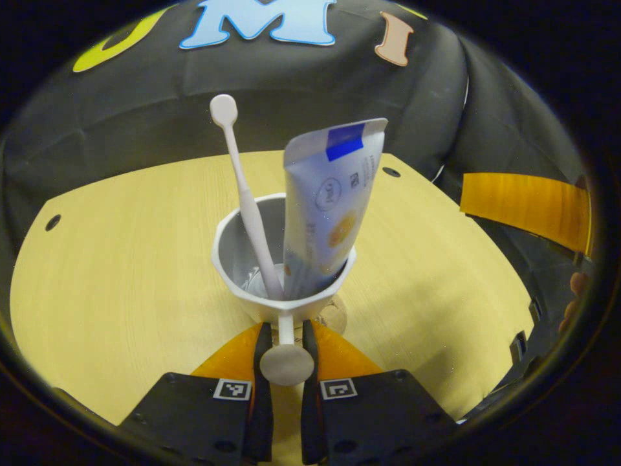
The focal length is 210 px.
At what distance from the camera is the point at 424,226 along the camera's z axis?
0.367 meters

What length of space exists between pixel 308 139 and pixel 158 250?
27.0cm

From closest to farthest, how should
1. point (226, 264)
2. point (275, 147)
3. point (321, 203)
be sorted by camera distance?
1. point (321, 203)
2. point (226, 264)
3. point (275, 147)

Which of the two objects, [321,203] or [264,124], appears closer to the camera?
[321,203]

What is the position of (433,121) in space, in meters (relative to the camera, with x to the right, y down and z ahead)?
(0.459, -0.450, 0.543)

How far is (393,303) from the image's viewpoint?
236 millimetres

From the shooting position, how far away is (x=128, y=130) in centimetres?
28.4

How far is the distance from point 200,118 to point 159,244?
0.349 meters

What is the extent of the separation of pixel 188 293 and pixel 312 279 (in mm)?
173

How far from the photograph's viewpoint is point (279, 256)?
0.166m

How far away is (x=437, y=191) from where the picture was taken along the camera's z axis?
512mm

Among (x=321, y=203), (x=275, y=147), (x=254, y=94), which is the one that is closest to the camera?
(x=321, y=203)

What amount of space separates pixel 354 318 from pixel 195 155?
20.13 inches

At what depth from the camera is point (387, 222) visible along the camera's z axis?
13.72 inches

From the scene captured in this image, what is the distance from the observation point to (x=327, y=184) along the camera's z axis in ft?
0.206

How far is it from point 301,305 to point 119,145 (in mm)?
576

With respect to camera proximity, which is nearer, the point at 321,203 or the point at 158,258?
the point at 321,203

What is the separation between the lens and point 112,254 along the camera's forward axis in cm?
19.4

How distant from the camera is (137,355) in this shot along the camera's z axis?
12.1cm

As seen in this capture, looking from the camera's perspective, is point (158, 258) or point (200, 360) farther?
point (158, 258)

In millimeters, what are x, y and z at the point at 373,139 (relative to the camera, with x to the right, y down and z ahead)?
(24, -38, 65)

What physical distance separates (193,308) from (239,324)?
0.056m

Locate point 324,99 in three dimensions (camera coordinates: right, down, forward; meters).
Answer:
(0.050, -0.382, 0.424)
